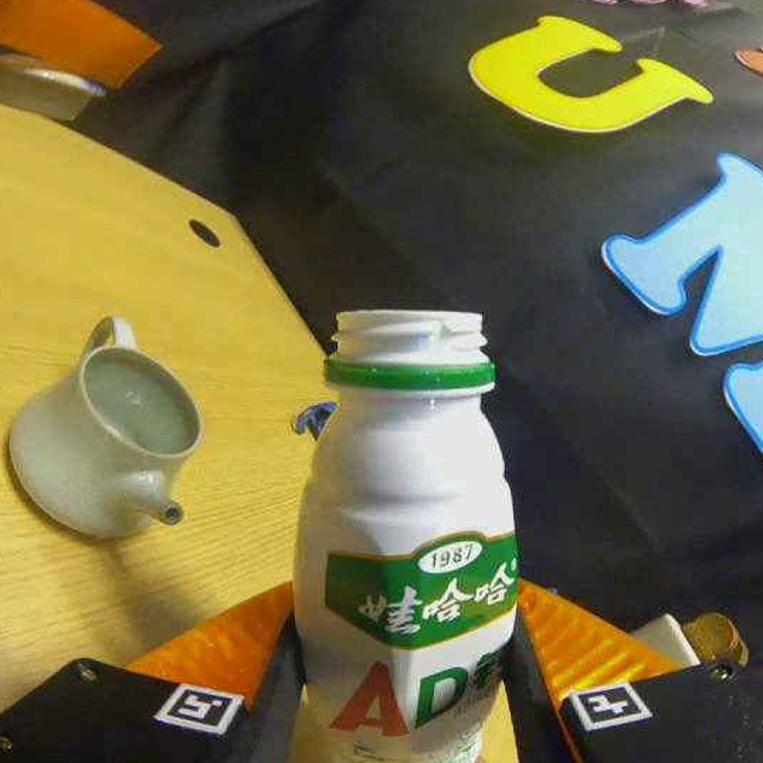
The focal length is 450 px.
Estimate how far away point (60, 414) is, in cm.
15.0
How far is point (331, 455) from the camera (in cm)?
9.1
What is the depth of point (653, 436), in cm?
44.2
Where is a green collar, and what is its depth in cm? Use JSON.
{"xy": [410, 376], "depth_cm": 8.3}
